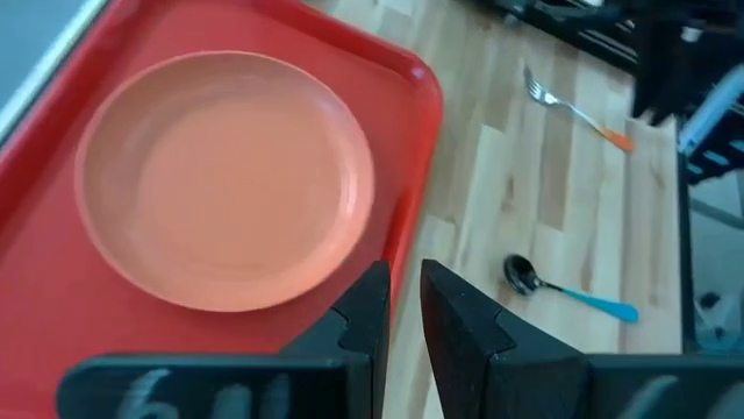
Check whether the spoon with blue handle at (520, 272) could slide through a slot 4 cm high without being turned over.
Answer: yes
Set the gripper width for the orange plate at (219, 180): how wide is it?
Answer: It's about 25.0 cm across.
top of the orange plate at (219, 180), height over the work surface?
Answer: It reaches 4.0 cm.
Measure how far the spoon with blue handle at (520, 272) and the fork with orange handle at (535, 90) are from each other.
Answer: About 27.6 cm, straight-line.
